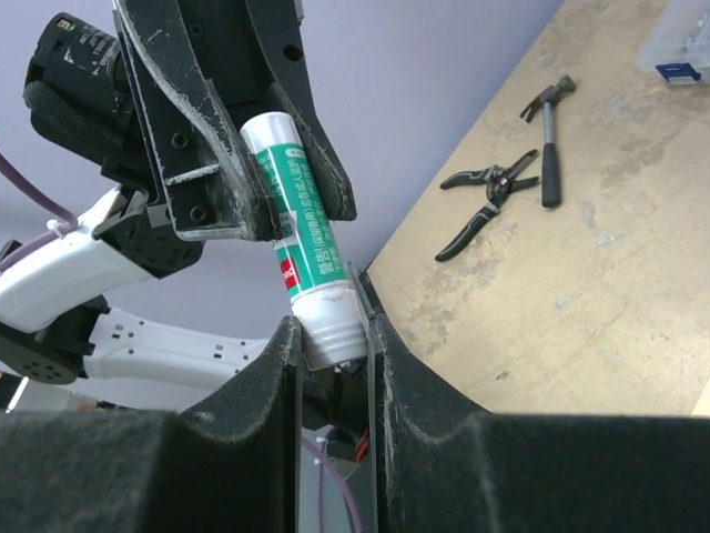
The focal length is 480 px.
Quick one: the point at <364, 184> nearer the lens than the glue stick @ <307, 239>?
No
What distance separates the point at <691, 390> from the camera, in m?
Its depth is about 0.330 m.
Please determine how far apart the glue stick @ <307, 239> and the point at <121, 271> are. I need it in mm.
Roughly 280 mm.
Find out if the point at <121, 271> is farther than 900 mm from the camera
No
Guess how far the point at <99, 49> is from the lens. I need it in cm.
Roughly 24.9 cm from the viewpoint.
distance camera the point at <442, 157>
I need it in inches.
30.0 in.
